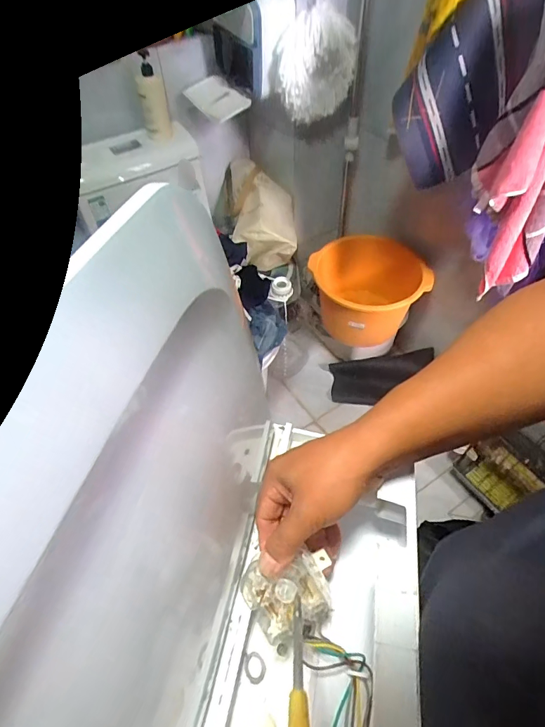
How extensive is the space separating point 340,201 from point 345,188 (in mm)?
49

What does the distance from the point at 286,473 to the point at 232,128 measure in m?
1.010

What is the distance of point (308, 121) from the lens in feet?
3.206

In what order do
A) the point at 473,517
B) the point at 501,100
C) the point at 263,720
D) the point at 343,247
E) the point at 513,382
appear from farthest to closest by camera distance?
1. the point at 473,517
2. the point at 343,247
3. the point at 501,100
4. the point at 263,720
5. the point at 513,382

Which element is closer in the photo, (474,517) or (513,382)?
(513,382)

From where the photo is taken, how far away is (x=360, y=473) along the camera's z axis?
0.313m

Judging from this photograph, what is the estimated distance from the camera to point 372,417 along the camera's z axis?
323mm

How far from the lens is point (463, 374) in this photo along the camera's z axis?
31.3 cm

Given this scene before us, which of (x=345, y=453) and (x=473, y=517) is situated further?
(x=473, y=517)

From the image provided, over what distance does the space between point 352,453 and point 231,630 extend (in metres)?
0.206

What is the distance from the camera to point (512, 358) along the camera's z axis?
301 millimetres

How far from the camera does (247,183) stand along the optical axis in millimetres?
1165

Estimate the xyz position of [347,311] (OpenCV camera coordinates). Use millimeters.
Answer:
(214, -146, 1161)

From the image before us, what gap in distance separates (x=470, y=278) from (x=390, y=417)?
0.976 m

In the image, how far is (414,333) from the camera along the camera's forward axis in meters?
1.335

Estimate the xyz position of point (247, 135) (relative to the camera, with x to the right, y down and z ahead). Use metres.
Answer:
(-0.065, -0.596, 1.070)

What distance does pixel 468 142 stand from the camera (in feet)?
2.553

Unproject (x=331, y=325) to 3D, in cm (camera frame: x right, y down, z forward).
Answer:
(17.9, -11.7, 125.0)

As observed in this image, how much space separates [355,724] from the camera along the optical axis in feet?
1.092

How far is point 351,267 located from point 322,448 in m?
0.996

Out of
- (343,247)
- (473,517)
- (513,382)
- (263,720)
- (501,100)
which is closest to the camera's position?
(513,382)

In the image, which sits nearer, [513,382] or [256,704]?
[513,382]

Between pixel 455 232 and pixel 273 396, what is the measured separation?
73.6 centimetres
